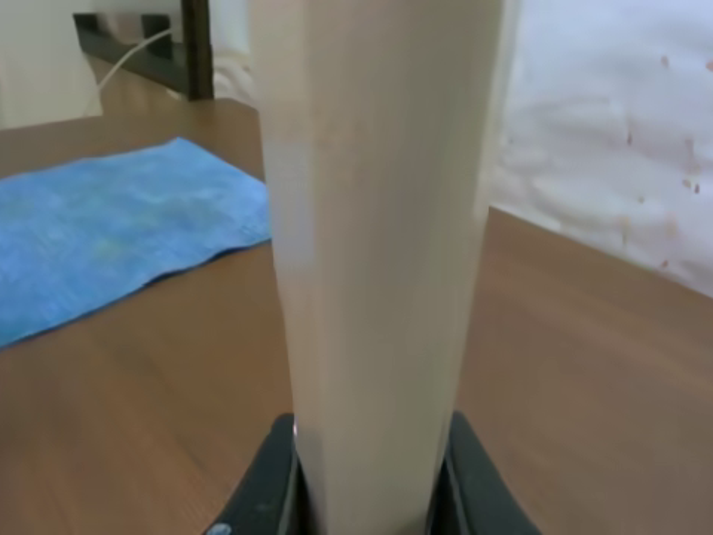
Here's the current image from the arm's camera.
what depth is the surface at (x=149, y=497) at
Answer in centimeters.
Approximately 24.9 cm.
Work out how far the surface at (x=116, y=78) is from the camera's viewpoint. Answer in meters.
1.238 m from the camera.
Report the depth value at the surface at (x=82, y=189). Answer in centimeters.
About 53.8 cm.
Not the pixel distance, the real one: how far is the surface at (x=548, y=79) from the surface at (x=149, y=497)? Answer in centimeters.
Approximately 48.0 cm.
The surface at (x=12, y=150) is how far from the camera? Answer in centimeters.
62.6 cm from the camera.
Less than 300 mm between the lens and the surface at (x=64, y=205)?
No
